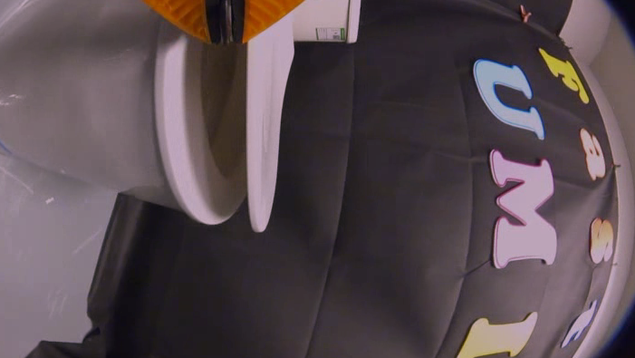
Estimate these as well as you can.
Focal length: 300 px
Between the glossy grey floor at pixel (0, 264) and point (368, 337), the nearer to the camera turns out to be the glossy grey floor at pixel (0, 264).
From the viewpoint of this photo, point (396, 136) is 76.7cm away.
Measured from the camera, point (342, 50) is 84.6cm away.
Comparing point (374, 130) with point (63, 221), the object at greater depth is point (374, 130).
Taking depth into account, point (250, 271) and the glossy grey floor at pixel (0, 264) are 52.4cm apart.
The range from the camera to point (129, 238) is 61.8cm.
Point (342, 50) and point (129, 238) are 87.0cm apart.
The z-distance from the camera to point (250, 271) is 64.3cm.
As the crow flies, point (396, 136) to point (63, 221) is 80.4cm.
